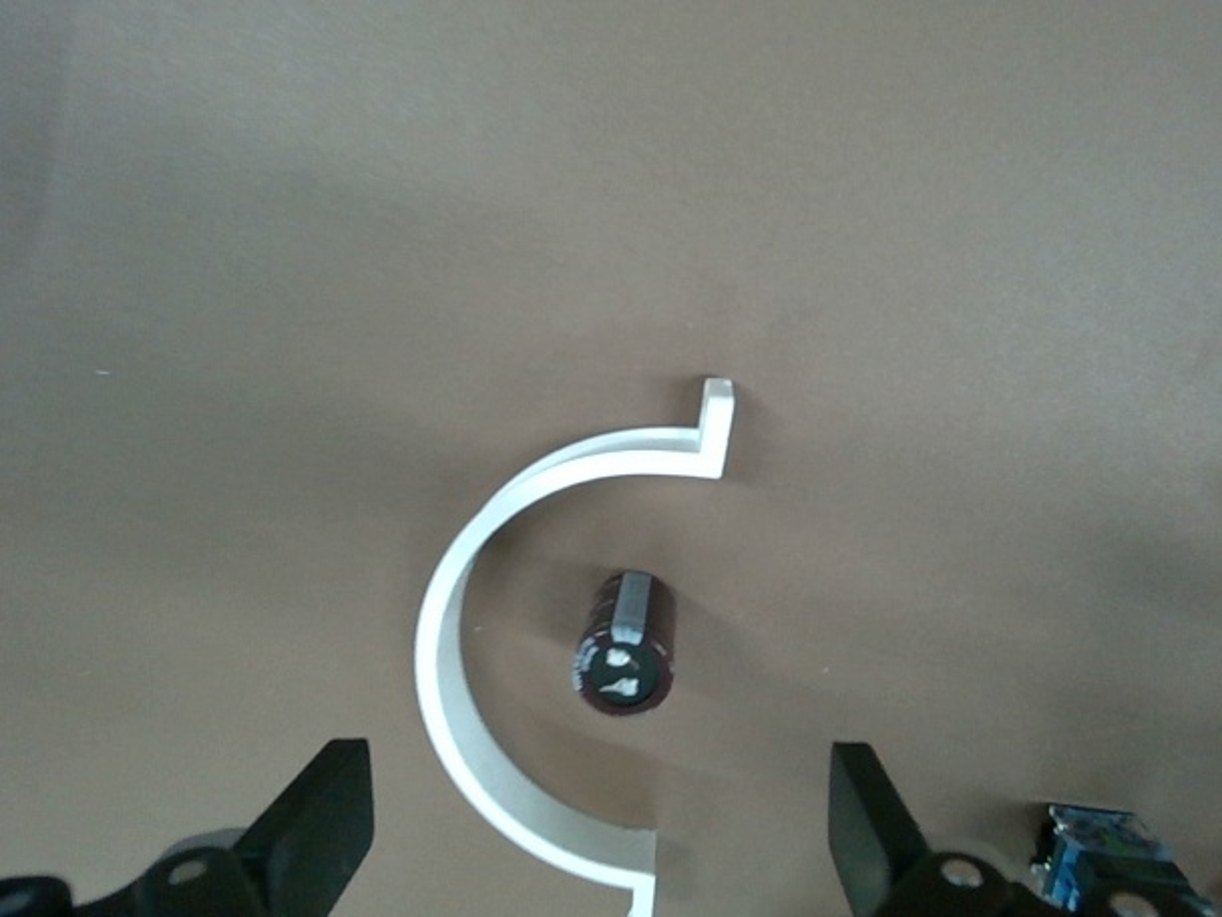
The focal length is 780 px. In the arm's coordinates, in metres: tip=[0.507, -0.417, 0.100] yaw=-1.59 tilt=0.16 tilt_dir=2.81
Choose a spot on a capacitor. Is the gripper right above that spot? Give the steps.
Capacitor: at (624, 668)
Spot straight below the gripper: (624, 656)
Gap right in the picture: about -0.001 m
Gap up in the picture: about -0.004 m
Picture right, in the arm's axes = (cos(yaw), sin(yaw)) = (cos(-1.59), sin(-1.59)) = (-0.019, -1.000)
Picture up, in the arm's axes = (-sin(yaw), cos(yaw)) = (1.000, -0.019)
Move = gap right * picture right + gap up * picture up = -0.001 * (-0.019, -1.000) + (-0.004) * (1.000, -0.019) = (-0.004, 0.001) m
Target = tip + move = (0.507, -0.417) + (-0.004, 0.001) = (0.503, -0.416) m
Length of the move = sqrt((-0.004)^2 + 0.001^2) = 0.004 m
Lined up (within 0.02 m)? 0.004 < 0.02, so yes
